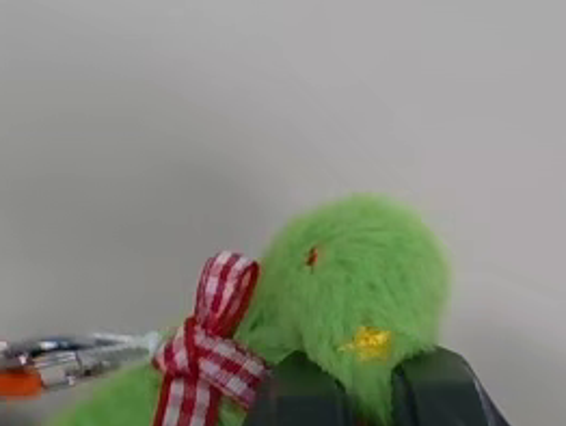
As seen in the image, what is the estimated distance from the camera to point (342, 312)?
3.74 inches

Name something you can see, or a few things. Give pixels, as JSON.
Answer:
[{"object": "little metal clip", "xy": [16, 364]}]

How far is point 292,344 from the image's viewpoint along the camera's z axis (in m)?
0.097

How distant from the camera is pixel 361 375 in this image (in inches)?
3.47

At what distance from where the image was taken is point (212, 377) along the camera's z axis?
0.098 metres

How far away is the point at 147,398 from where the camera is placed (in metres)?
0.100

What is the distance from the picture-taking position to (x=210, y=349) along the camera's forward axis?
0.328 ft
